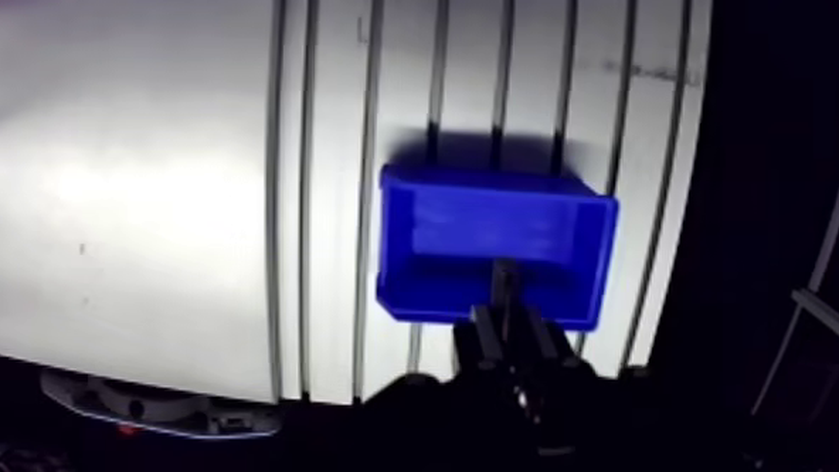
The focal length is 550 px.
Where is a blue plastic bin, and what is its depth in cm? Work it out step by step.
Location: (465, 218)
Opposite edges: (382, 242), (609, 255)
Span in pixels = sqrt((609 - 382)**2 + (255 - 242)**2) = 227 px
Actual span ~ 17.0 cm
Distance from the camera = focal length * actual span / span in pixels = 550 * 17.0 / 227 = 41.2 cm
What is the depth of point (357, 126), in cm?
41.5
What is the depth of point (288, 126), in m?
0.42
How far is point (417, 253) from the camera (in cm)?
45.0
